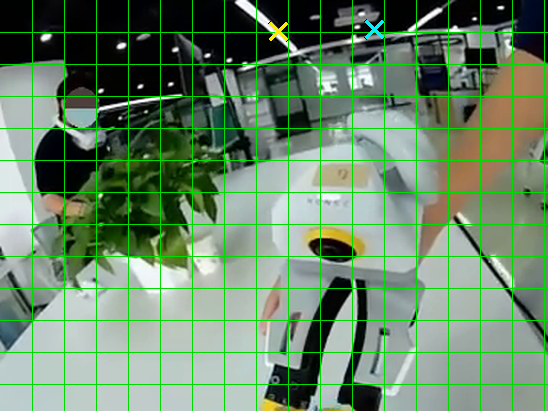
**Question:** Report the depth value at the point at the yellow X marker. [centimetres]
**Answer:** 483

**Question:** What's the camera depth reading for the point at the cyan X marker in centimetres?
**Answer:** 499

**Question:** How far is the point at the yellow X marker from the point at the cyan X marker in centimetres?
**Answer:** 169

